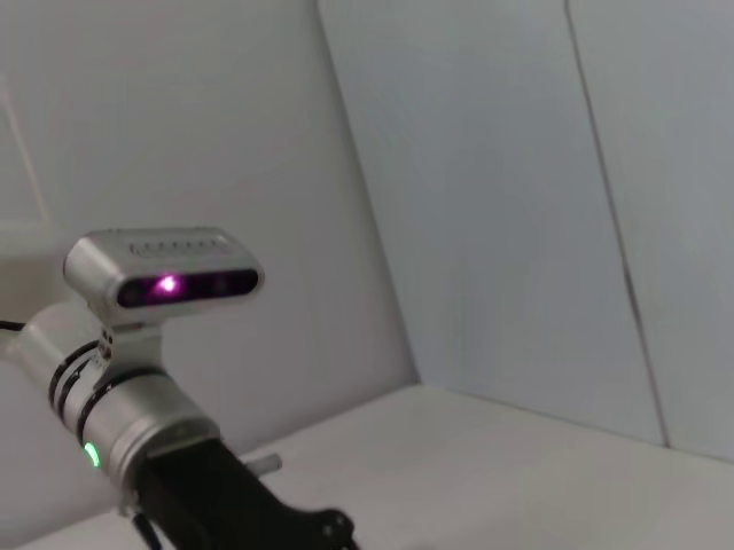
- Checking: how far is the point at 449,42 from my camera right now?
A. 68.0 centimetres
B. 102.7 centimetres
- A
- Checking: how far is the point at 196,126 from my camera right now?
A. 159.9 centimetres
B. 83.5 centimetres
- B
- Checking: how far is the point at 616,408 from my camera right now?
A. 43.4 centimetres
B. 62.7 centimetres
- B
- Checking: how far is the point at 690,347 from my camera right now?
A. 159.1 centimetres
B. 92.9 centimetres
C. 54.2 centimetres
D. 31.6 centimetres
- C
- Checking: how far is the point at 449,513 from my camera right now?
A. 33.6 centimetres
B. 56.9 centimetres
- B
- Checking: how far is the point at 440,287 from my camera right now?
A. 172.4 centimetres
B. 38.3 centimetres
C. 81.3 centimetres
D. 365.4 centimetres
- C
